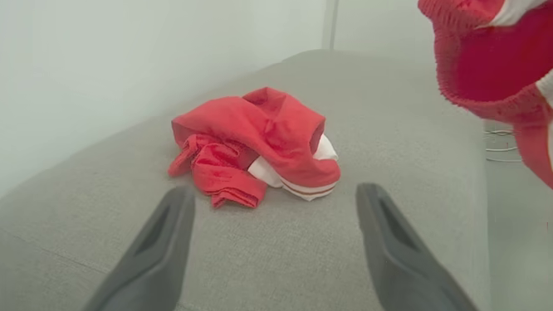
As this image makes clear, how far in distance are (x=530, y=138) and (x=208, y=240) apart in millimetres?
278

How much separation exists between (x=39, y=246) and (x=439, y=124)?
22.87 inches

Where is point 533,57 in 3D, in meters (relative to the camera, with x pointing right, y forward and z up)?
(0.153, 0.235, 0.058)

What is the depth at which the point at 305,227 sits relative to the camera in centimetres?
39.5

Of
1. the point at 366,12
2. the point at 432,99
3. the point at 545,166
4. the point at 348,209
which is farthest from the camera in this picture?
the point at 366,12

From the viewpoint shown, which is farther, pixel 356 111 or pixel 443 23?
pixel 356 111

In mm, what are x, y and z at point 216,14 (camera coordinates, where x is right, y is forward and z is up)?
(-152, 1048, 363)

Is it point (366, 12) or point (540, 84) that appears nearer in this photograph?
point (540, 84)

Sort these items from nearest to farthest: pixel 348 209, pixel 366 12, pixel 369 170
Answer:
pixel 348 209, pixel 369 170, pixel 366 12

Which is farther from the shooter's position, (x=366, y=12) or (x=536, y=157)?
(x=366, y=12)

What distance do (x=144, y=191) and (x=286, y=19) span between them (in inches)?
44.16

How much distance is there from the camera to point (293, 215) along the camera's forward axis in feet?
1.345

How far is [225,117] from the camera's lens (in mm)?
467

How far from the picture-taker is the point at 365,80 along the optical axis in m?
0.858

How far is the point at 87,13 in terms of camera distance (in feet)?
2.289

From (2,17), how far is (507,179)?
50.22 inches

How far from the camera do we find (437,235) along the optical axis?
405 mm

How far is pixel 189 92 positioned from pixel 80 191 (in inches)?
24.02

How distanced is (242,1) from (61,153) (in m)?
0.666

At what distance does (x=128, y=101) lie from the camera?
2.761ft

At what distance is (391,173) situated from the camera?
48.9cm

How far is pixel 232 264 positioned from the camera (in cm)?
36.3

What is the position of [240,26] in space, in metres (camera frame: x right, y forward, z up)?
(-0.101, 1.169, 0.371)
